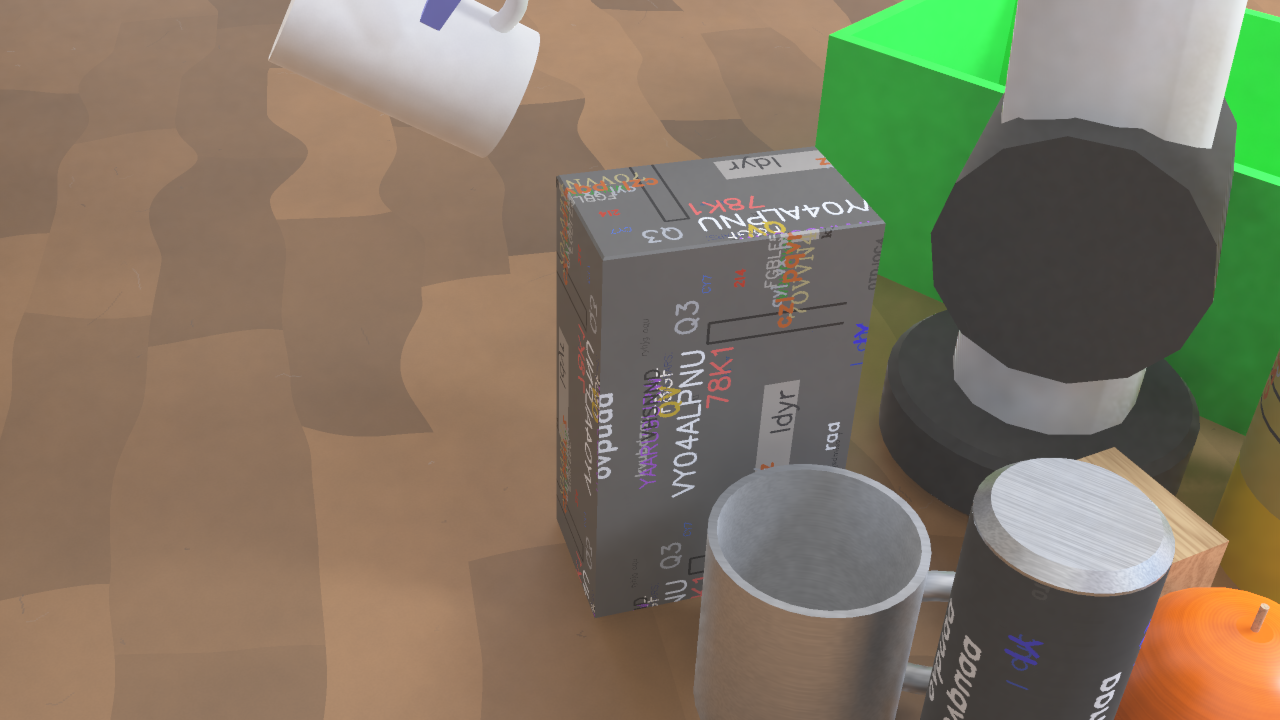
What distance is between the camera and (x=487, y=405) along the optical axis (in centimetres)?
60.0

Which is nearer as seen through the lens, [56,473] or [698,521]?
[698,521]

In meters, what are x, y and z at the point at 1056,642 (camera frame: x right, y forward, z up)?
(0.109, 0.345, -0.074)

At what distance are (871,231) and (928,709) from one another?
151 mm

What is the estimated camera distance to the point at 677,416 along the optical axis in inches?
17.68

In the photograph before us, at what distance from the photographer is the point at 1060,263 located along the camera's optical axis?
18.90 inches

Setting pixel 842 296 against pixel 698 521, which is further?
pixel 698 521

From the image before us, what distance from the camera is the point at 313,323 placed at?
64.8cm

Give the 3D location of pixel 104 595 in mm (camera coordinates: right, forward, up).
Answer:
(-202, 496, -89)

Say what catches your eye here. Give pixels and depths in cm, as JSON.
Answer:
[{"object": "mug", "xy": [816, 565], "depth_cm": 47.6}]

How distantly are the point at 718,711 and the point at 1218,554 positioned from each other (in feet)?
0.60

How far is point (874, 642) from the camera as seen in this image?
0.41 m

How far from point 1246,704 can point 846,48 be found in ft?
1.25

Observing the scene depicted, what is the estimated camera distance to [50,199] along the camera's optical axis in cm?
73.9

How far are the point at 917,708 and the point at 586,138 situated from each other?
46.5 cm

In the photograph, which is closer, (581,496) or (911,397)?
(581,496)

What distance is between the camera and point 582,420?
46.4cm

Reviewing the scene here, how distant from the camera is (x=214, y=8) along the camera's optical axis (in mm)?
982
